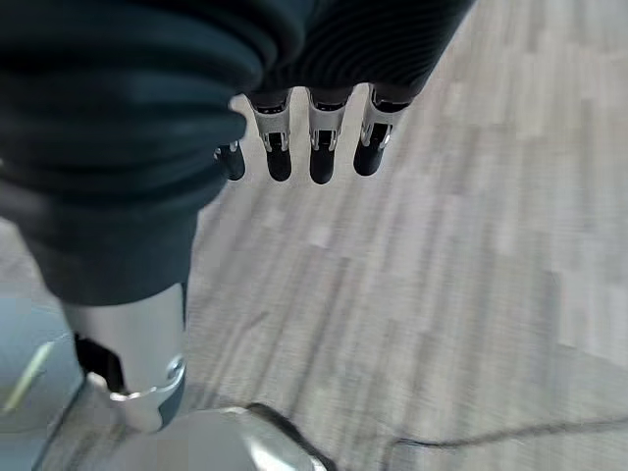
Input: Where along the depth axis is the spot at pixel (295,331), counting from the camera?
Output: Approximately 0.543 m.
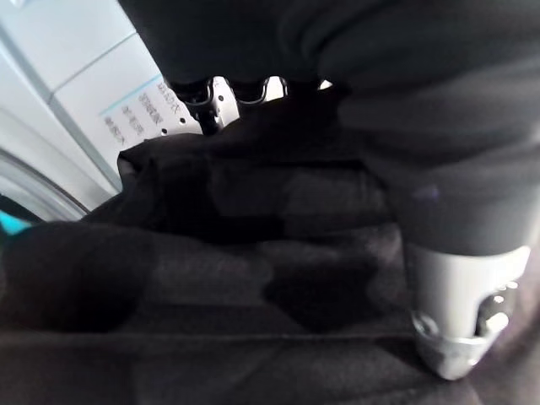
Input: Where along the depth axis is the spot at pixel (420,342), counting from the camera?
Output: Approximately 0.091 m.
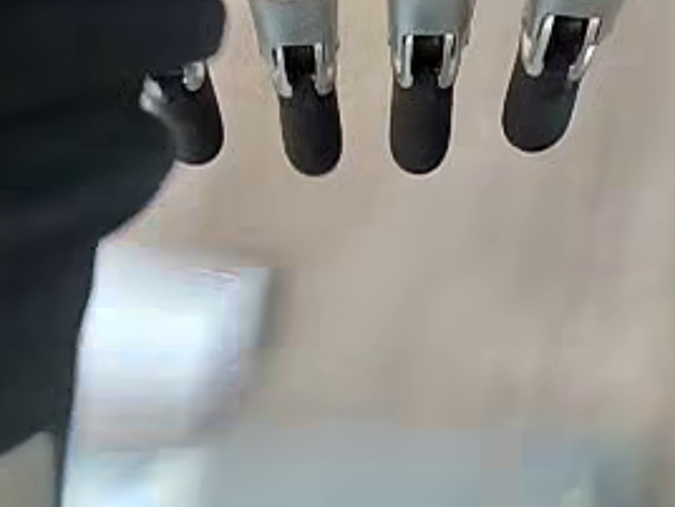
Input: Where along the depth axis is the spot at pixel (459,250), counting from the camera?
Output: Approximately 0.843 m.
